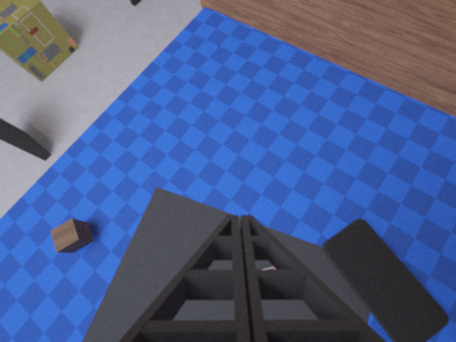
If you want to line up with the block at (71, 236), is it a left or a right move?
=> left
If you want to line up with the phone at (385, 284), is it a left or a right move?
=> right
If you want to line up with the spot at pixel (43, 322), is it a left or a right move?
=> left
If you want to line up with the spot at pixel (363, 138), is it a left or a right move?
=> right
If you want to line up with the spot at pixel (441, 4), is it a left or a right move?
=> right
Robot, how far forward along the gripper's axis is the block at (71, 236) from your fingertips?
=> 22 centimetres
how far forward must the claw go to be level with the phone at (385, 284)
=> 15 centimetres
